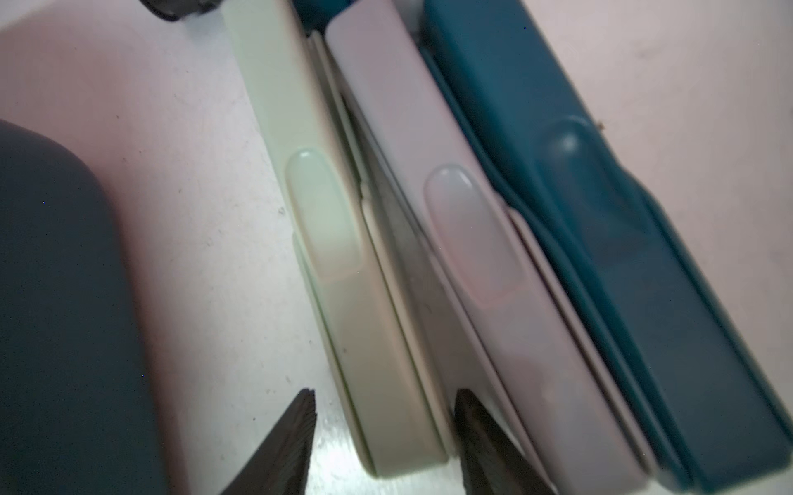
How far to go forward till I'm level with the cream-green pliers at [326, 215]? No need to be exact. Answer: The fingertips would draw even with the cream-green pliers at [326, 215] after a forward move of 0.01 m.
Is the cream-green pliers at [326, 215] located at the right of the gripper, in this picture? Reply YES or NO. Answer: NO
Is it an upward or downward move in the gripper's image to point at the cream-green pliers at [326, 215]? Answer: In the wrist camera frame, the gripper points at the cream-green pliers at [326, 215] by going up.
